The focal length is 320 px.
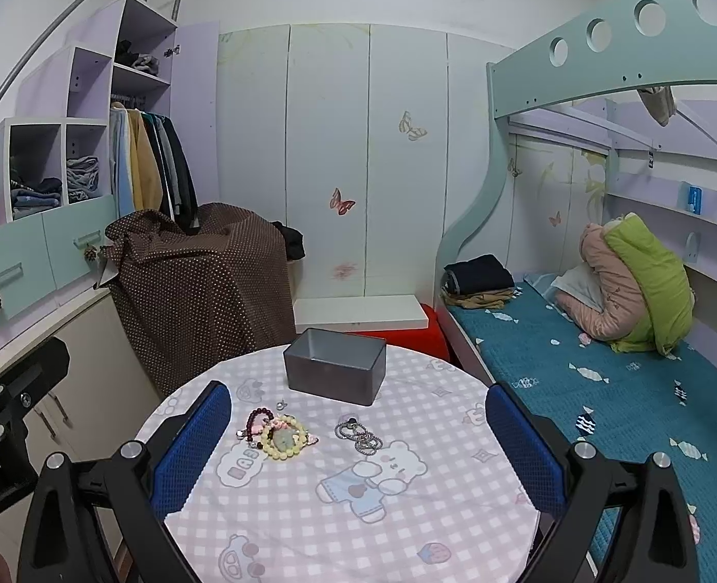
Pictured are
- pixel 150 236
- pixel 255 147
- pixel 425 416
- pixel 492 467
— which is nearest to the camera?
pixel 492 467

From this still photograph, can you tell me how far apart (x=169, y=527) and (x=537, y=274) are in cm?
194.0

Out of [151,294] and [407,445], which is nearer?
[407,445]

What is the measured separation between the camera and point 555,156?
142.4 centimetres

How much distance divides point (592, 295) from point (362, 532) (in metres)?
1.395

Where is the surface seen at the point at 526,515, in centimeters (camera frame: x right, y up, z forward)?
(18.8, -24.9, 25.0)

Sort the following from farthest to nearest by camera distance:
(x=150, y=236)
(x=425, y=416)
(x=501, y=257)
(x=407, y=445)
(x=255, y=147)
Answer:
1. (x=501, y=257)
2. (x=255, y=147)
3. (x=150, y=236)
4. (x=425, y=416)
5. (x=407, y=445)

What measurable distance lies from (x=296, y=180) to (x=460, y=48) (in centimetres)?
112.5

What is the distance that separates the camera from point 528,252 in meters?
1.626

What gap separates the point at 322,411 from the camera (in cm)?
44.9

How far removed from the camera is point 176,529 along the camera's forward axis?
233mm

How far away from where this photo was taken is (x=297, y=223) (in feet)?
5.065

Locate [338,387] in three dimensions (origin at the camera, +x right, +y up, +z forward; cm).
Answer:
(-3.0, -14.3, 46.2)

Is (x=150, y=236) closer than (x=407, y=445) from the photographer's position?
No

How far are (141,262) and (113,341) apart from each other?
28.6 cm

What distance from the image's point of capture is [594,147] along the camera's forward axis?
54.04 inches

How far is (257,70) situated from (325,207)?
2.682 ft

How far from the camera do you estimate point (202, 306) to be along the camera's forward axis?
84.3cm

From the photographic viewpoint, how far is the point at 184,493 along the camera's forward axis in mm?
66

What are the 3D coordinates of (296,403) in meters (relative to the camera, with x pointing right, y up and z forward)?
(-0.095, -0.174, 0.463)

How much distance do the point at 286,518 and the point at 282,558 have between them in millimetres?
53

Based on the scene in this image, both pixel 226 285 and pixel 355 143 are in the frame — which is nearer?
pixel 226 285

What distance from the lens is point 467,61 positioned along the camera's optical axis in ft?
4.115
